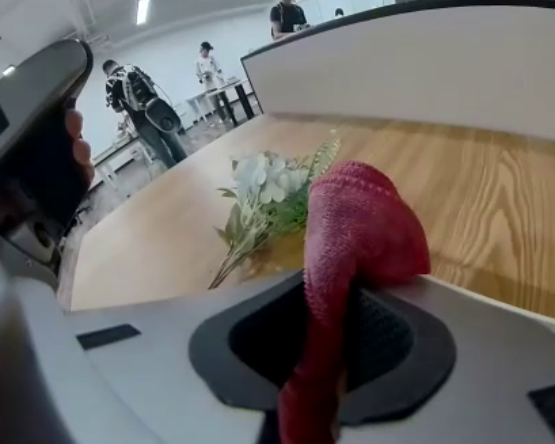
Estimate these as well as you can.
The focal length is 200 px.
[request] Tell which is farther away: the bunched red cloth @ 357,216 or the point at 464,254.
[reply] point at 464,254
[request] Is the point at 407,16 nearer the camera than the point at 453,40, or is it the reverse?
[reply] point at 453,40
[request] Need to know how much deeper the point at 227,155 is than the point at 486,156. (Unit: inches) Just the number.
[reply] 14.9
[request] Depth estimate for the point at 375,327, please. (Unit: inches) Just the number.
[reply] 3.0
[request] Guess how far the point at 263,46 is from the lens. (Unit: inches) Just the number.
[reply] 21.0
